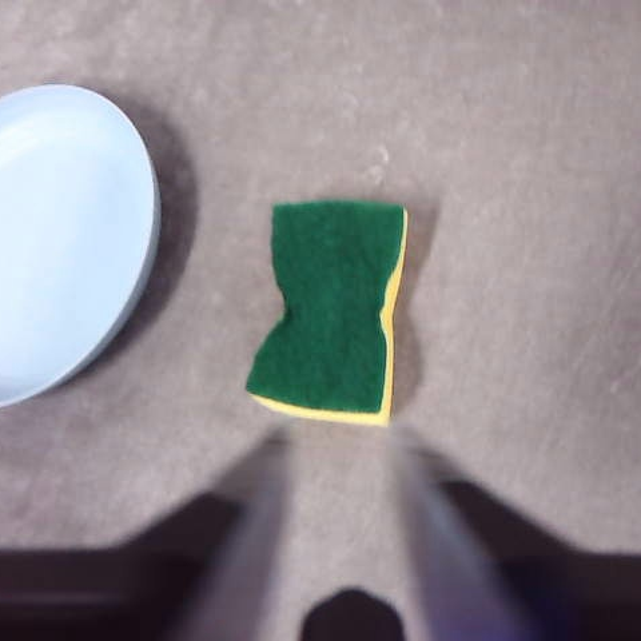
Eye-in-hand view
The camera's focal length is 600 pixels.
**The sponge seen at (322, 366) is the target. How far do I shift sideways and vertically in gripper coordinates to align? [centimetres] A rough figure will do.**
1 centimeter left / 5 centimeters down

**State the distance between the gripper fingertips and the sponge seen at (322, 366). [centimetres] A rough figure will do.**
14 centimeters

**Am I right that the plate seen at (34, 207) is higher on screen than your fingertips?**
yes

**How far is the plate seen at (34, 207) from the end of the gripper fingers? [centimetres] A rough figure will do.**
34 centimeters

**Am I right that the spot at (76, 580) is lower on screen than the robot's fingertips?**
yes

